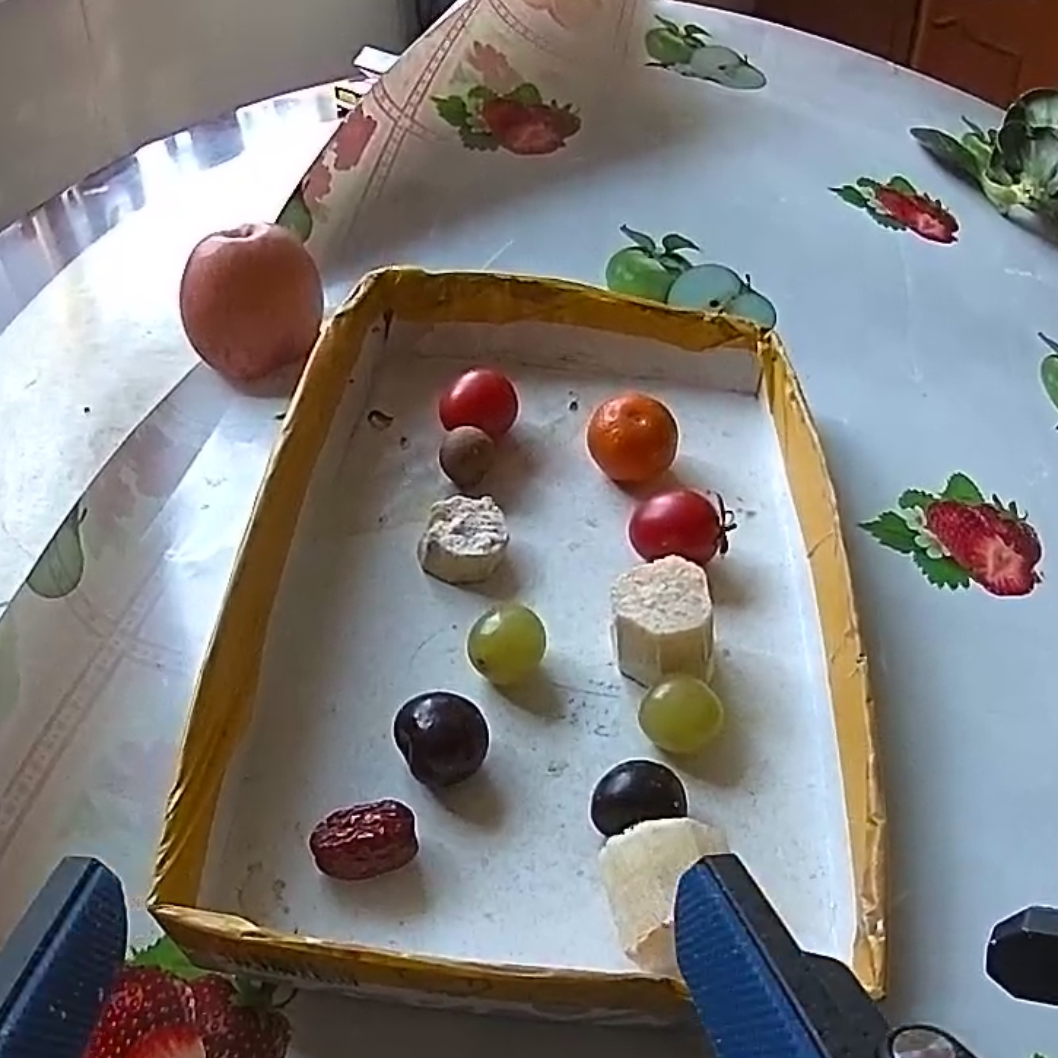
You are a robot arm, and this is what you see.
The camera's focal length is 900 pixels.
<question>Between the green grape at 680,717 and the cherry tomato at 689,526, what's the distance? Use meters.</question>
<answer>About 0.078 m.</answer>
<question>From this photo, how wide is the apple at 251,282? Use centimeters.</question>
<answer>About 6.5 cm.</answer>
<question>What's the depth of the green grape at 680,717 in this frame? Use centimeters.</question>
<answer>About 25.8 cm.</answer>
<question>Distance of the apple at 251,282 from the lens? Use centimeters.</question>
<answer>About 37.6 cm.</answer>
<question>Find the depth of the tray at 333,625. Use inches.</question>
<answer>About 12.1 in.</answer>
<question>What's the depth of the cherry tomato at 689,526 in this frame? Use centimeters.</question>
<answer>About 30.1 cm.</answer>
